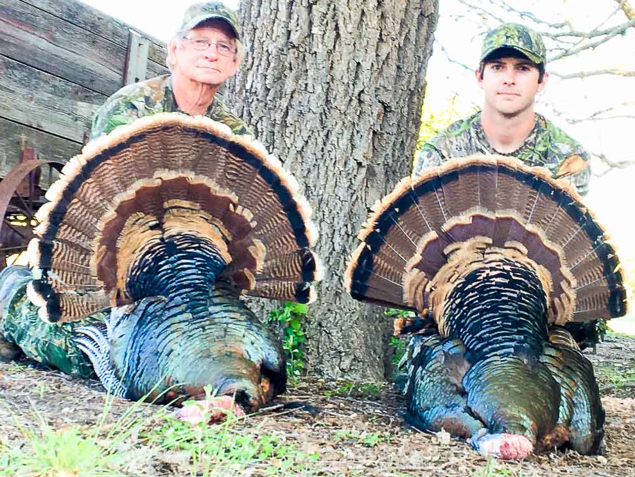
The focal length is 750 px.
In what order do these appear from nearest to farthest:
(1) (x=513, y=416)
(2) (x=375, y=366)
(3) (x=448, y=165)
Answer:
(1) (x=513, y=416)
(3) (x=448, y=165)
(2) (x=375, y=366)

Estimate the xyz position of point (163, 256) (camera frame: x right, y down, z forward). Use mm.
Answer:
(-566, 67, 2743)

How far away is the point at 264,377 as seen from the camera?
8.61 ft

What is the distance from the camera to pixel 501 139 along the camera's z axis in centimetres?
337

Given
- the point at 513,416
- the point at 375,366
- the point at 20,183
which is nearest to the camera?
the point at 513,416

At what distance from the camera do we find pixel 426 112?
6.65 metres

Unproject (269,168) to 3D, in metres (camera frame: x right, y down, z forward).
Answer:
(-0.18, -0.26, 2.83)

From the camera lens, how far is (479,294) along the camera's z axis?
274 centimetres

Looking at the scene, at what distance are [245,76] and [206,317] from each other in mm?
1568

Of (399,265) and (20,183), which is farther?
(20,183)

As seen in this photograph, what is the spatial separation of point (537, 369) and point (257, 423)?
37.0 inches

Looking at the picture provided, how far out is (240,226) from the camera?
292cm

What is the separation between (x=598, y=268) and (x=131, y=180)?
5.76 ft

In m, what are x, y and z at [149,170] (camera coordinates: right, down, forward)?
(-0.60, -0.24, 2.66)

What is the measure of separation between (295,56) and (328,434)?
1923 mm

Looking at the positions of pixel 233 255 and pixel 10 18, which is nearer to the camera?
pixel 233 255

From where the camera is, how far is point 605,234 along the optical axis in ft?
9.04

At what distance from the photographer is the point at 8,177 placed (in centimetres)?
456

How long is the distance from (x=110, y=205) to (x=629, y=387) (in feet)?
10.4

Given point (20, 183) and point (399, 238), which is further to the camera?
point (20, 183)

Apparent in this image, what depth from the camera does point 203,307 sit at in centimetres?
262

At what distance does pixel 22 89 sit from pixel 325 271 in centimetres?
269

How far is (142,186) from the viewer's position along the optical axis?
2.68 meters
